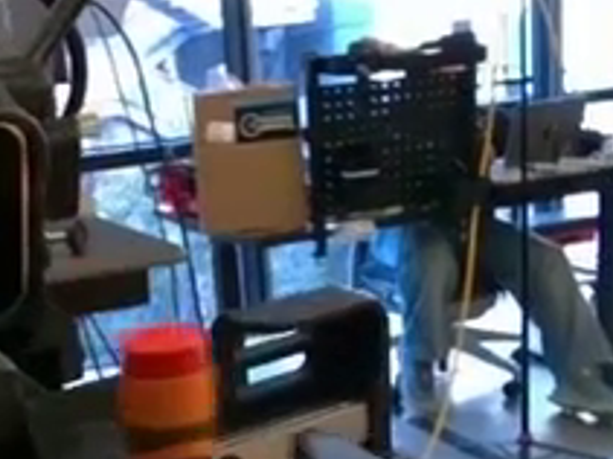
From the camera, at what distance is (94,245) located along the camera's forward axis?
1.09 m

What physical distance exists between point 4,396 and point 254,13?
370.5 cm

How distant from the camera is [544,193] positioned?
2.73 meters

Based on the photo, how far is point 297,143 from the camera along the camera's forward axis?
7.755 feet

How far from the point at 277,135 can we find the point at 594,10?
289.0cm

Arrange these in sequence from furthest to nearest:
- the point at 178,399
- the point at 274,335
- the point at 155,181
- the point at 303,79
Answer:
the point at 155,181
the point at 303,79
the point at 274,335
the point at 178,399

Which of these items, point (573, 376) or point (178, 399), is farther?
point (573, 376)

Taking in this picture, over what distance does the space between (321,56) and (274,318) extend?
2125mm

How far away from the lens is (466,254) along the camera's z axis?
2812 mm

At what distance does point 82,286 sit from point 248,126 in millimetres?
1385

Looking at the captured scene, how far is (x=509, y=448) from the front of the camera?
291.8 cm

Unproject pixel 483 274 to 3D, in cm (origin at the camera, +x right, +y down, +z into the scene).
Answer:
(52.5, 14.3, 301.0)

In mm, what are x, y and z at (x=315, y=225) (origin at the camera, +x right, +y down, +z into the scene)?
(14, -8, 2396)

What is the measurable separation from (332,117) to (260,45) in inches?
60.93

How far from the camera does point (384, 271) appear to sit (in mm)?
3041

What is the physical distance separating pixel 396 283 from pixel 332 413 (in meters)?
2.80

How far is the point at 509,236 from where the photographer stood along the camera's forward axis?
2958 millimetres

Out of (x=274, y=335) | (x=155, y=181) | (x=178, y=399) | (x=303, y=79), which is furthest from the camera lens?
(x=155, y=181)

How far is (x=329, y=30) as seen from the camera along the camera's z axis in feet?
12.81

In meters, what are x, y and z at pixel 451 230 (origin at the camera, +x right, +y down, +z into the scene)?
(0.400, 0.009, 2.811)

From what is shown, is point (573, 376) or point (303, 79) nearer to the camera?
point (303, 79)

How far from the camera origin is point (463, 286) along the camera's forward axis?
2927mm
